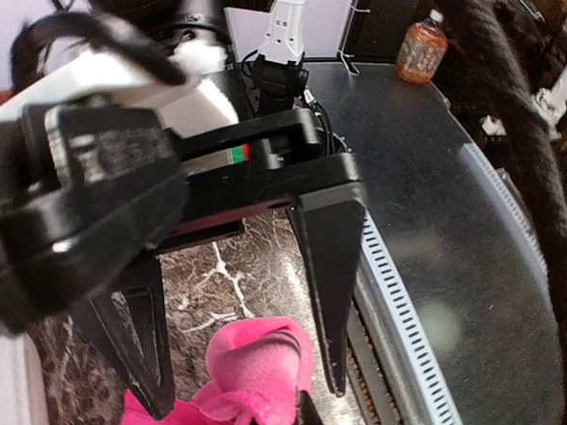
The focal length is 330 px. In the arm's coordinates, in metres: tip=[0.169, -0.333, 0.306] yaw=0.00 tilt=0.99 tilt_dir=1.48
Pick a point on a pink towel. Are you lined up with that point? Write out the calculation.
Pink towel: at (268, 371)
Spot straight below the gripper: (286, 404)
Offset right in the image: about -0.006 m
Offset up in the image: about 0.010 m
Image right, in the arm's axes = (cos(yaw), sin(yaw)) = (cos(0.00), sin(0.00)) = (1.000, 0.000)
Image up, in the arm's axes = (-sin(yaw), cos(yaw)) = (0.000, 1.000)
Move = offset right * image right + offset up * image up = -0.006 * (1.000, 0.000) + 0.010 * (0.000, 1.000) = (-0.006, 0.010) m
Goal = tip + move = (0.169, -0.333) + (-0.006, 0.010) = (0.163, -0.323) m
Distance to move = sqrt((-0.006)^2 + 0.010^2) = 0.012 m
Lined up (within 0.02 m)? 0.012 < 0.02, so yes
